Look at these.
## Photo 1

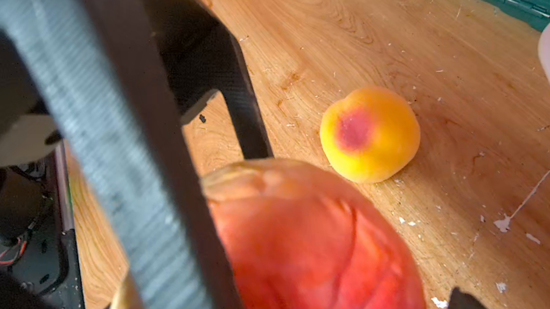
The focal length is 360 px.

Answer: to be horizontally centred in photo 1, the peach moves left.
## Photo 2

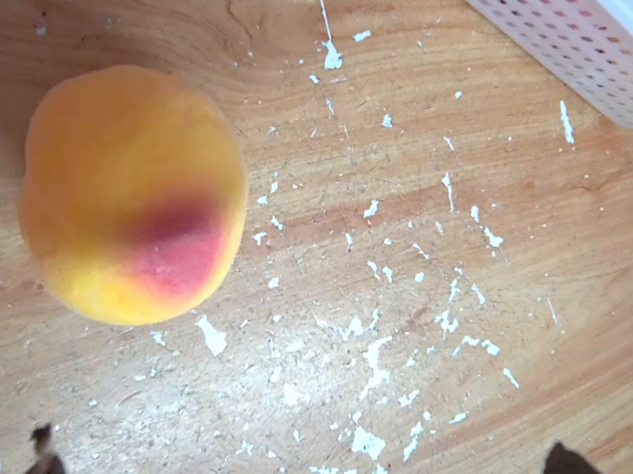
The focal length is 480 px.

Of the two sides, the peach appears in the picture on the left.
